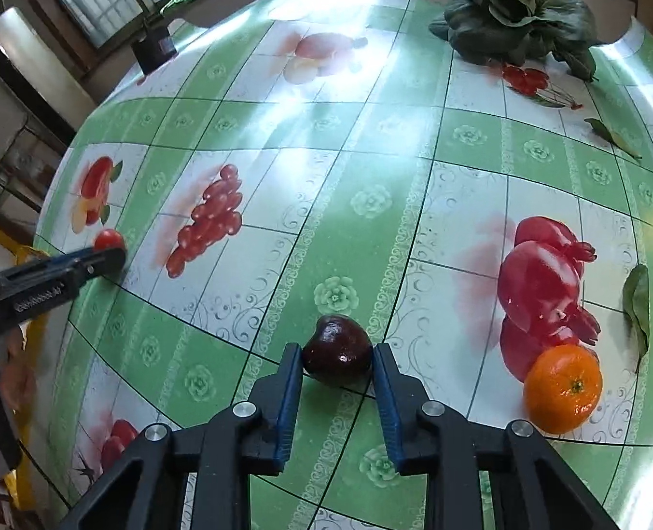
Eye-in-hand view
<question>Quick one: the bright orange mandarin seen at <563, 388> nearer the lens than point <474, 379>?
[A] Yes
[B] No</question>
<answer>[A]</answer>
<question>If I'm looking through this camera, how far away is the dark maroon plum seen at <338, 350>?
[A] 0.11 meters
[B] 0.17 meters
[C] 0.07 meters</question>
<answer>[A]</answer>
<question>Looking at this photo, what's the depth of point <110, 130>?
[A] 0.42 meters
[B] 0.26 meters
[C] 0.69 meters
[D] 1.12 meters</question>
<answer>[B]</answer>
<question>Which one is less deep in the scene, point <401, 251> or point <80, 348>?
[A] point <80, 348>
[B] point <401, 251></question>
<answer>[B]</answer>
<question>Estimate the distance from the camera to point <173, 368>.
[A] 0.15 meters
[B] 0.26 meters</question>
<answer>[A]</answer>
